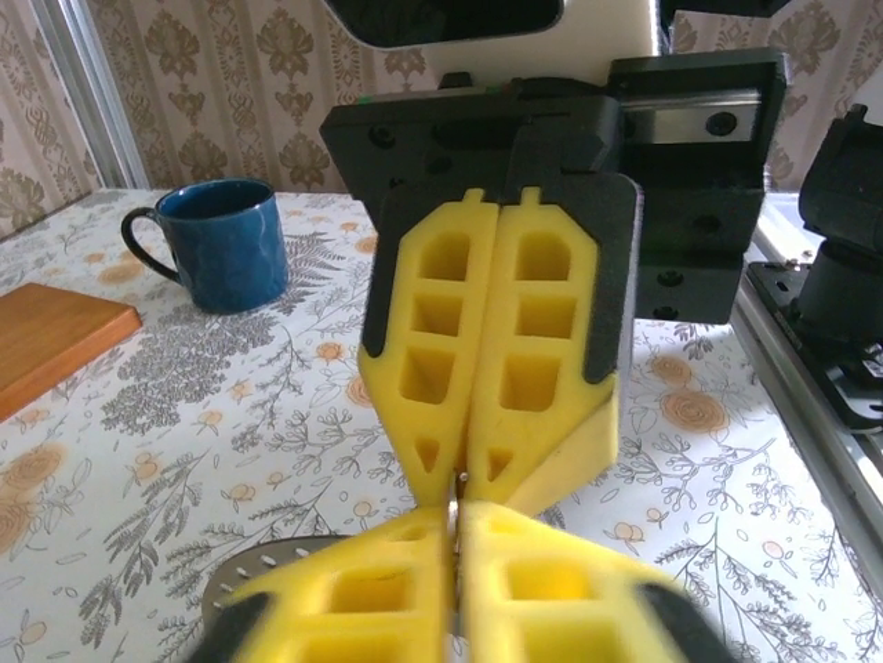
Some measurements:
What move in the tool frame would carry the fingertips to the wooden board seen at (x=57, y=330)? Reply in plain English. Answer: In the end effector's own frame, reaching the wooden board seen at (x=57, y=330) takes a move of 28.7 cm to the left, 9.7 cm down and 28.0 cm forward.
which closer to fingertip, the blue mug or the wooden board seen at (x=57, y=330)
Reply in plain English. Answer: Between the blue mug and the wooden board seen at (x=57, y=330), the end effector is closest to the blue mug.
